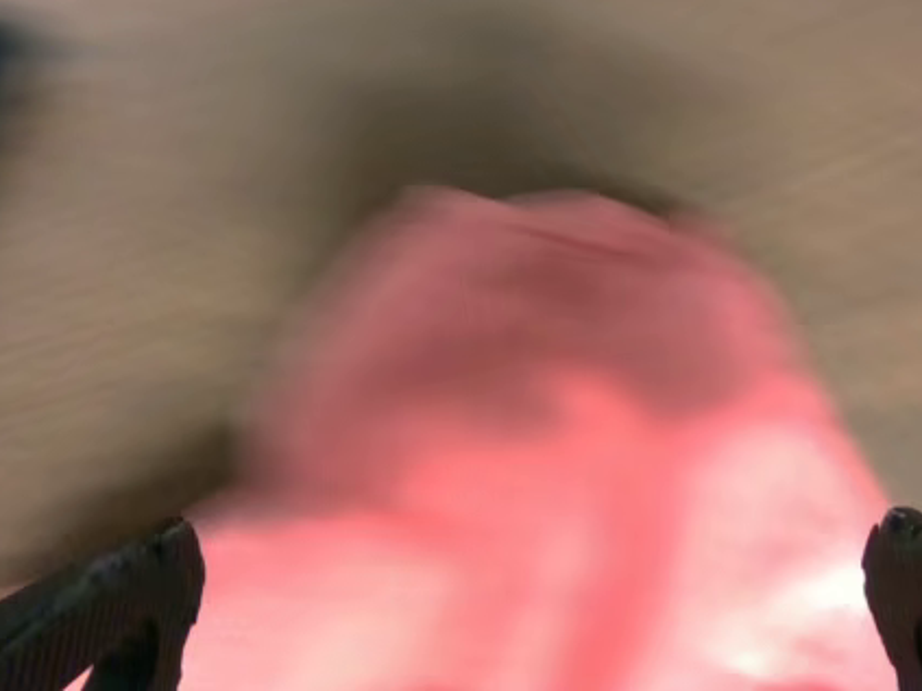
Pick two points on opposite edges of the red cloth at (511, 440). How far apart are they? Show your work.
True size ≈ 19.5 cm
Edge pixels: (256, 440), (846, 440)
Size in the image = 846 - 256 = 590 px
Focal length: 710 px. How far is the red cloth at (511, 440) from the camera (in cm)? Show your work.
Depth = focal length · true size / size in the image = 710 · 19.5 / 590 = 23.5 cm
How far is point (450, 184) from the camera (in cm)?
24.6
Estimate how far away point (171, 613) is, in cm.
8.8
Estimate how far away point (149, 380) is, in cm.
23.9
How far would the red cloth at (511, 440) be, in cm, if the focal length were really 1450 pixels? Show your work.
Depth = focal length · true size / size in the image = 1450 · 19.5 / 590 = 47.9 cm
